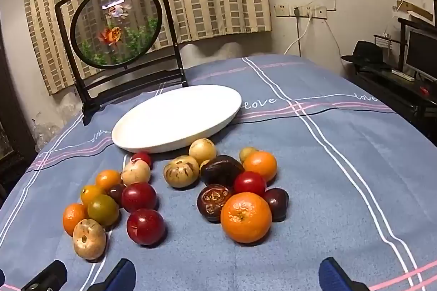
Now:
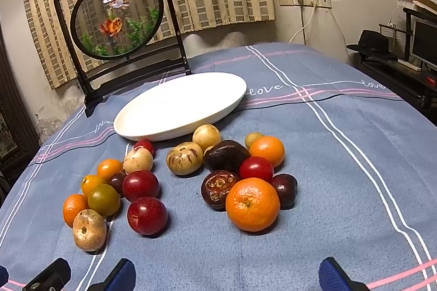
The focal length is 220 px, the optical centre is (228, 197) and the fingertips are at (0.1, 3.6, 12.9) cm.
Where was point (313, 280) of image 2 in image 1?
[303, 288]
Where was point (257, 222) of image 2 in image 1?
[250, 234]
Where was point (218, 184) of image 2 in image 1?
[213, 197]
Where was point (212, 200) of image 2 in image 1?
[208, 213]
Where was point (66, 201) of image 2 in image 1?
[66, 210]
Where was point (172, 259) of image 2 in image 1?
[169, 267]
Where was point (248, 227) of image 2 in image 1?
[241, 238]
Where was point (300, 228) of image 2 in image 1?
[291, 239]
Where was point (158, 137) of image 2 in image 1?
[155, 149]
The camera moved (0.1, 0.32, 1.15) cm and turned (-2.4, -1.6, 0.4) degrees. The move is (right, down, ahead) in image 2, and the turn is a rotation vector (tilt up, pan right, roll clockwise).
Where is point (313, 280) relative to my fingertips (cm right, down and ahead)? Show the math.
In image 1: (303, 288)
Lens distortion: too large to triangulate
Depth ≈ 14.4 cm
Right of the camera ≈ 6.2 cm
Down from the camera ≈ 6.1 cm
From the fingertips = (right, down, depth) − fingertips = (6.2, 6.1, 14.4) − (0.1, 3.6, 12.9) = (6.1, 2.5, 1.5) cm
Between the fingers? no
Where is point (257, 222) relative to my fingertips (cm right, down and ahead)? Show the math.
In image 1: (250, 234)
Lens distortion: small
With the camera's turn undone = (250, 234) rotated by (2.4, 1.6, -0.4) degrees = (256, 225)
Parallax in y = 225 − 222 = 3 px, too small to triangulate
Depth ≈ 17.6 cm
Right of the camera = (x − centre x) × depth ÷ focal length = (257 − 228) × 17.6 ÷ 220 = 2.3 cm
Down from the camera = (y − centre y) × depth ÷ focal length = (222 − 197) × 17.6 ÷ 220 = 2.0 cm
From the fingertips = (right, down, depth) − fingertips = (2.3, 2.0, 17.6) − (0.1, 3.6, 12.9) = (2.2, -1.6, 4.7) cm
Between the fingers? no
